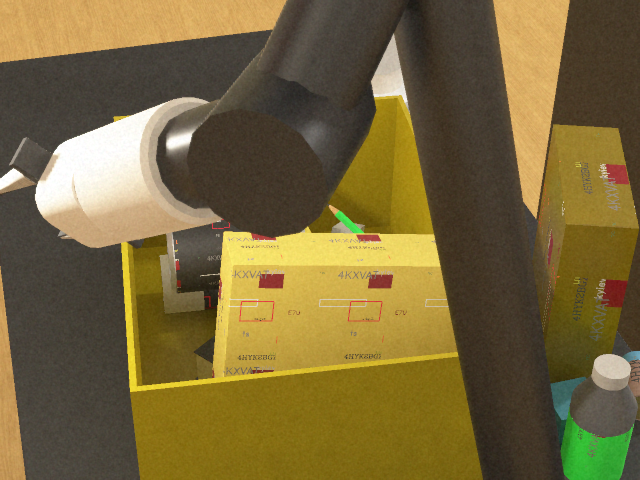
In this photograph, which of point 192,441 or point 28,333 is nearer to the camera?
point 192,441

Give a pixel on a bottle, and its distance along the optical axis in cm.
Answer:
(599,422), 98.1 cm

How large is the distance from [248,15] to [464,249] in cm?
288.5

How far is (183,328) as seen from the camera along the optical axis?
120.3 cm

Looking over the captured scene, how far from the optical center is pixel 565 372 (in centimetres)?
110.2

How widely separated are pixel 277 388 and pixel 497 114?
1.336 feet

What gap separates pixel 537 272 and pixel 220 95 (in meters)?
0.577

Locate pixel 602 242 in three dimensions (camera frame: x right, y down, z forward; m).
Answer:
(0.240, 0.002, 1.008)

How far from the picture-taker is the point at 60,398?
1127mm

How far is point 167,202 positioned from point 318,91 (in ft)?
0.351

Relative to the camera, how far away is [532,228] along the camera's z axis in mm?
1351

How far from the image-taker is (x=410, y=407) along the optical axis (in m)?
0.957

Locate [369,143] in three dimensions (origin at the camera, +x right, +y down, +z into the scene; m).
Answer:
(0.053, -0.104, 1.274)

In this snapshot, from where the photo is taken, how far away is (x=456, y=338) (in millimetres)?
655

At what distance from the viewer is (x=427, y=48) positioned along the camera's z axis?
546 millimetres

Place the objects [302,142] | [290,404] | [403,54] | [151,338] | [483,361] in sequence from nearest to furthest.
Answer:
[302,142], [403,54], [483,361], [290,404], [151,338]

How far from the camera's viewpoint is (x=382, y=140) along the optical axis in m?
1.275

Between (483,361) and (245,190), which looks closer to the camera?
(245,190)
